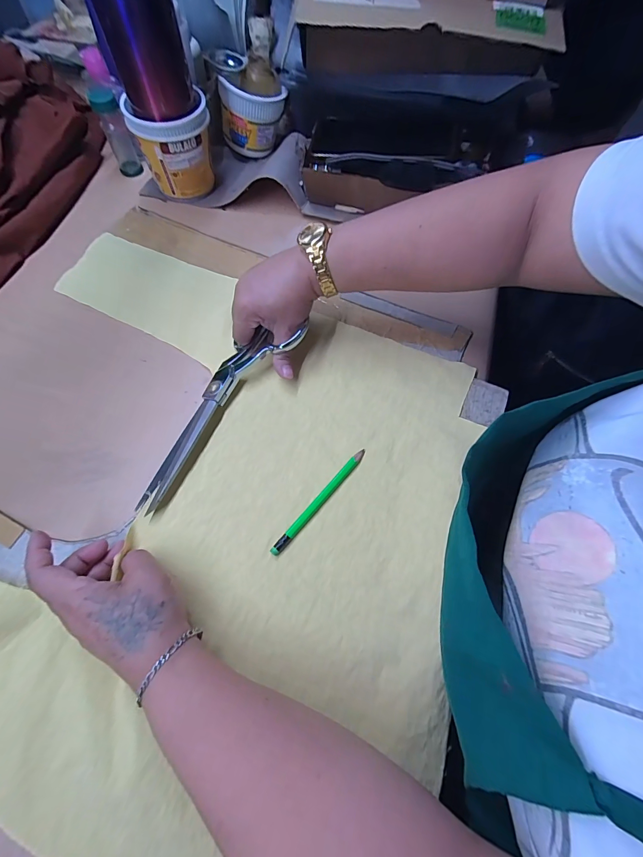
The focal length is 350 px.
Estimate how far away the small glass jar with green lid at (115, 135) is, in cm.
45.0
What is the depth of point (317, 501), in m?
0.305
